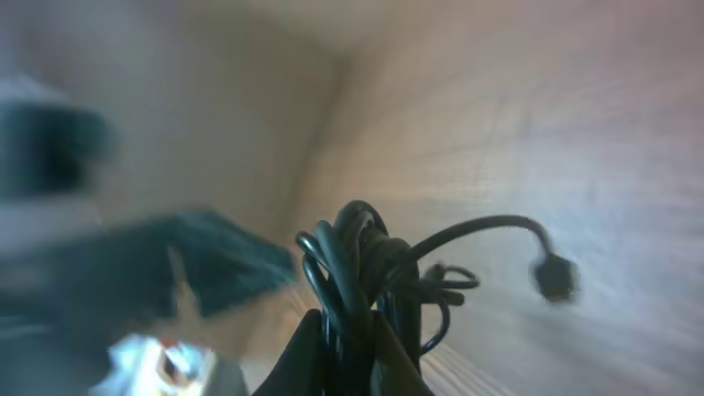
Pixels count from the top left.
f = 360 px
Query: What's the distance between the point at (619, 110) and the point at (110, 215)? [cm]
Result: 85.0 cm
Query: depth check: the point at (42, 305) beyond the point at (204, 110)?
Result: No
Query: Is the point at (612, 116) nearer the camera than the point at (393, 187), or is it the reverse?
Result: The point at (612, 116)
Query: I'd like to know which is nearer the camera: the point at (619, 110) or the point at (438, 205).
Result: The point at (619, 110)
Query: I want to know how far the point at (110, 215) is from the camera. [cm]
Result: 73.9 cm
